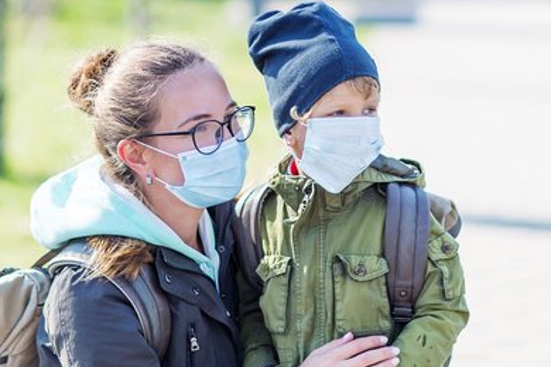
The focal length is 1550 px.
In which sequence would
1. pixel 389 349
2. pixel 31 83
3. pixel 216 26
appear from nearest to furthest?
pixel 389 349 → pixel 31 83 → pixel 216 26

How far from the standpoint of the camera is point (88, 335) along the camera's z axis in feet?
9.54

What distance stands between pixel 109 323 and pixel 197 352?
0.74 ft

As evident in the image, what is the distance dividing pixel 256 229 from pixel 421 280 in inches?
15.4

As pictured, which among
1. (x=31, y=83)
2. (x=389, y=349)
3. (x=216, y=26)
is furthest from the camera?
(x=216, y=26)

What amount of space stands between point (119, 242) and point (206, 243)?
0.85ft

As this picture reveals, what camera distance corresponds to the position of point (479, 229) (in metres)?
8.51

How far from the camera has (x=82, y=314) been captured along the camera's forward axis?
9.58 feet

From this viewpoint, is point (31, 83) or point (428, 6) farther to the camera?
point (428, 6)

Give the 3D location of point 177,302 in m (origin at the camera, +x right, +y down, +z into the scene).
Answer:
(-0.19, 0.23, 3.03)

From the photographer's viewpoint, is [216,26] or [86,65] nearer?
[86,65]

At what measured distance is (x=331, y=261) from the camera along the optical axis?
3118 mm

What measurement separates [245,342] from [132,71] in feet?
1.98

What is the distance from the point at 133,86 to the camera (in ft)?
10.1

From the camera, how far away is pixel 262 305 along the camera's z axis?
124 inches

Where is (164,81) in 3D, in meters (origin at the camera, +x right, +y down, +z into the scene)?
(-0.22, -0.20, 3.08)

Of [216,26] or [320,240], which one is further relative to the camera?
[216,26]

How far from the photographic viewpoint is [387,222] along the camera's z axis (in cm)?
311

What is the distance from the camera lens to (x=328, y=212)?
10.5 feet

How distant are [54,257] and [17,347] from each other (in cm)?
19

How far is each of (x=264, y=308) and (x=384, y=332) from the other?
0.81 feet

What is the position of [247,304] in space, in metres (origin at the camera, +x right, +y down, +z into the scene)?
(-0.06, 0.25, 3.27)

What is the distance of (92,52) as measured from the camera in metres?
3.22
